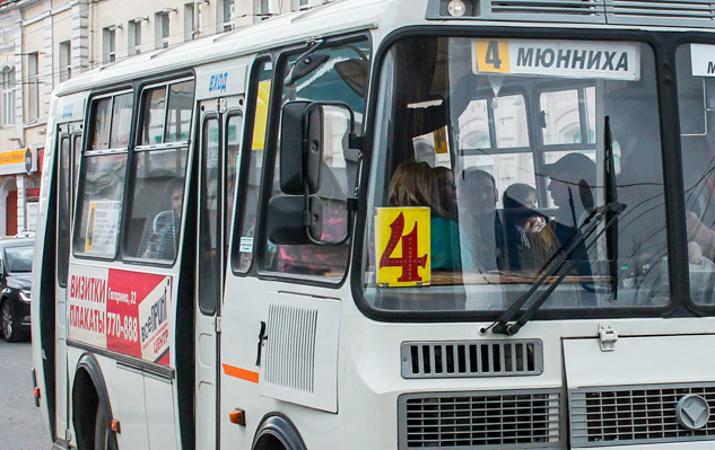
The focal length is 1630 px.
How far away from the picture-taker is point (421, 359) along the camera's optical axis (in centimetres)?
556

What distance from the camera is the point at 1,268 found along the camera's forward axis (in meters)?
24.5

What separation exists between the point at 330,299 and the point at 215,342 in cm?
150

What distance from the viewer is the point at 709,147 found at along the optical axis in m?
5.89

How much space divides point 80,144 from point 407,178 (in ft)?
14.5

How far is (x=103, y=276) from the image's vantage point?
904 centimetres

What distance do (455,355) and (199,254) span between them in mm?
2306

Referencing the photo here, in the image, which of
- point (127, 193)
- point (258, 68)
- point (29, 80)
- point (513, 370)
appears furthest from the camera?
point (29, 80)

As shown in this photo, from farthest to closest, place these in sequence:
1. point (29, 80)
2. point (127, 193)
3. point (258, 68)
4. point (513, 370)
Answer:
point (29, 80) > point (127, 193) > point (258, 68) > point (513, 370)

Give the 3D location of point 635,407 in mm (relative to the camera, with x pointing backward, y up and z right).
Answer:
(-5605, -636, 962)

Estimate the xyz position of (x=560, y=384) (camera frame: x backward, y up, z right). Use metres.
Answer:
(-5.57, -0.55, 0.70)

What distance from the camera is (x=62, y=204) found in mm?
10065

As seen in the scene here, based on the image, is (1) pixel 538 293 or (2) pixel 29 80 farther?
(2) pixel 29 80

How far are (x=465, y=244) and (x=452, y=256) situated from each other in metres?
0.06

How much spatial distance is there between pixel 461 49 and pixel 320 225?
0.83m

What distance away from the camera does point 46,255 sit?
1024 cm

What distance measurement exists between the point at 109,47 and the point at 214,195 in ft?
143

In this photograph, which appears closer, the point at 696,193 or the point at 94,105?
the point at 696,193

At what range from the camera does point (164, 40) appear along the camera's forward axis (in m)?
46.1

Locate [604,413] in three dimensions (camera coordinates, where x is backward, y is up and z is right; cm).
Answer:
(-558, -65, 85)

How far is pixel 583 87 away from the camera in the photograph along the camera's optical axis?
5868 mm

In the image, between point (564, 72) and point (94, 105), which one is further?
point (94, 105)

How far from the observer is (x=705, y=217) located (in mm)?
5838
